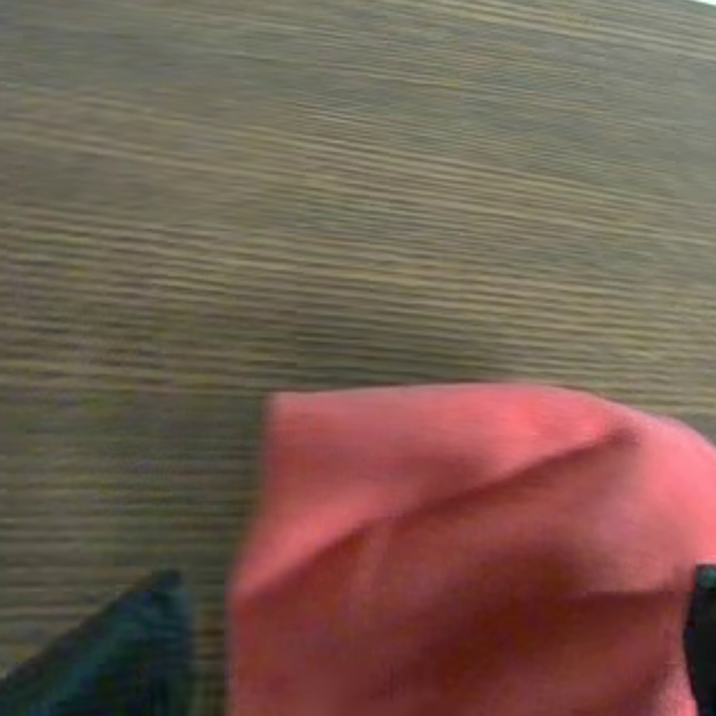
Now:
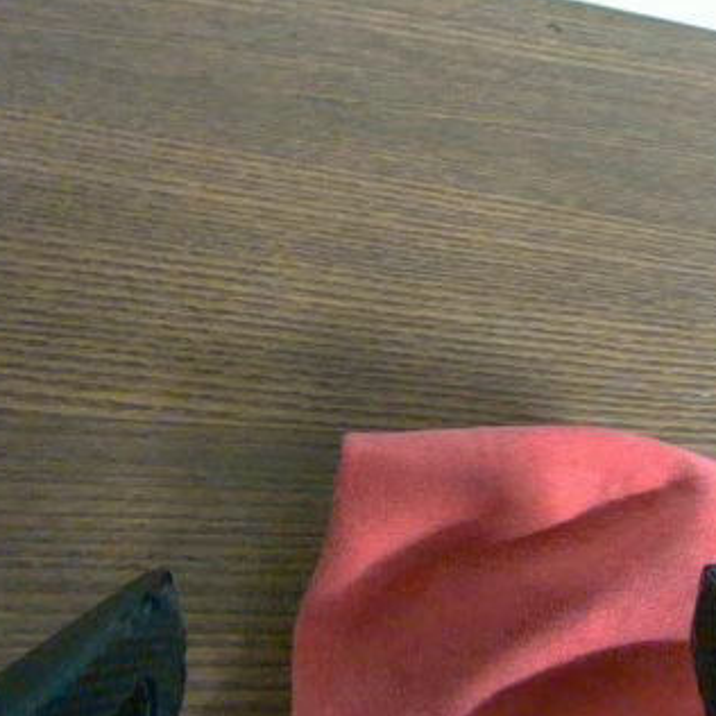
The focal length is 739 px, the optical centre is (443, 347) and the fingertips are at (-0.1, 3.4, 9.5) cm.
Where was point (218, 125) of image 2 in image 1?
[145, 84]
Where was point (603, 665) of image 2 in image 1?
[545, 621]
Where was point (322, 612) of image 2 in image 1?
[255, 580]
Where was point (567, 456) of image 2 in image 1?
[503, 414]
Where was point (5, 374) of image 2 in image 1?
out of view
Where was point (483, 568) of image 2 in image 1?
[419, 529]
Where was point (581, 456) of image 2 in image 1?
[516, 414]
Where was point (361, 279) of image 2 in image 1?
[297, 243]
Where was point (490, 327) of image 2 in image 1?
[432, 290]
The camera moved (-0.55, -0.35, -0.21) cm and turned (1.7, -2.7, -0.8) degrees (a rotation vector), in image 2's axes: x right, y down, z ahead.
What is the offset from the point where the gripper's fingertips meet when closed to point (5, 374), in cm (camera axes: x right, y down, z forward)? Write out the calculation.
Same point in image 1: out of view, so can't triangulate
Depth ≈ 14.4 cm
Right of the camera = (x - centre x) * depth / focal length = (5 - 443) * 14.4 / 739 = -8.5 cm
Down from the camera = (y - centre y) * depth / focal length = (374 - 347) * 14.4 / 739 = 0.5 cm
From the fingertips = (right, down, depth) - fingertips = (-8.5, 0.5, 14.4) - (-0.1, 3.4, 9.5) = (-8.4, -2.9, 4.9) cm
Between the fingers? no
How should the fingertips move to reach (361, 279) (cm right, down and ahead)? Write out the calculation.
Same point in image 1: (297, 243)
Lens distortion: small
With the camera's turn undone = (297, 243) rotated by (-1.7, 2.7, 0.8) degrees = (335, 264)
Shift in x = 335 - 361 = -26 px
Pixels from centre = 335 - 443 = -108 px
Depth = (focal length * move right - pixels from centre * move ahead) / shift = (739 * (-0.55) - (-108) * (-0.21)) / (-26) = (-406.45 - 22.68) / (-26) = -429.13 / (-26) = 16.5 cm
Right of the camera = (x - centre x) * depth / focal length = (361 - 443) * 16.5 / 739 = -1.8 cm
Down from the camera = (y - centre y) * depth / focal length = (279 - 347) * 16.5 / 739 = -1.5 cm
From the fingertips = (right, down, depth) - fingertips = (-1.8, -1.5, 16.5) - (-0.1, 3.4, 9.5) = (-1.7, -4.9, 7.0) cm
Between the fingers? no
